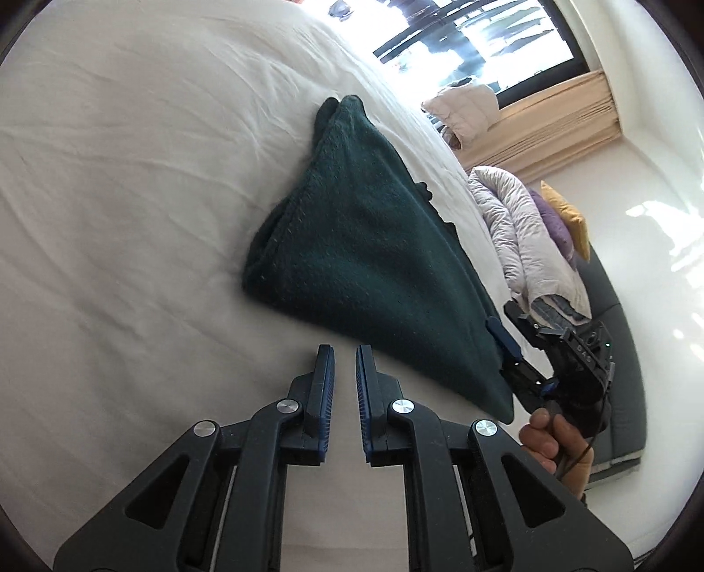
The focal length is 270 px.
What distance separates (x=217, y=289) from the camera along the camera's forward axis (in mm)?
100

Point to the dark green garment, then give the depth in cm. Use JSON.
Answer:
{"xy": [361, 263], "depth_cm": 16.5}

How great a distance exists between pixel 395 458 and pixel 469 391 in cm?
21.9

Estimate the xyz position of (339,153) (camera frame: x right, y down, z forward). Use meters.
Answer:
(-0.003, -0.099, 0.193)

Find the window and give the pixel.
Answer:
[475,31]

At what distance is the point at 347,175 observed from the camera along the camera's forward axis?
0.190 m

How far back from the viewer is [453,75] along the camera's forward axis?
7.489ft

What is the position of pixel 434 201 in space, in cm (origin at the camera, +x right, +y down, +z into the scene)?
(16.3, -14.4, 45.4)

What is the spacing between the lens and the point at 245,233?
120 millimetres

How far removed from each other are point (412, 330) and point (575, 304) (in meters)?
1.431

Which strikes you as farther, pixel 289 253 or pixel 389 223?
pixel 389 223

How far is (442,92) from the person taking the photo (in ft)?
5.170

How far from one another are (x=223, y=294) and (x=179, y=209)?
0.041 meters

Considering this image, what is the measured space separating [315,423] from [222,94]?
0.188 meters

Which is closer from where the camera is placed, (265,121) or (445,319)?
(265,121)

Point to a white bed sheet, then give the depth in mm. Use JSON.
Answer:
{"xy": [131, 185], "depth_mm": 80}

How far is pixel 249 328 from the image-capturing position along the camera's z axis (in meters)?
0.105

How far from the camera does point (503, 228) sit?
1.134m

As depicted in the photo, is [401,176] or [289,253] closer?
[289,253]

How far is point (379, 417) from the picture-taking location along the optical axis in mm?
73
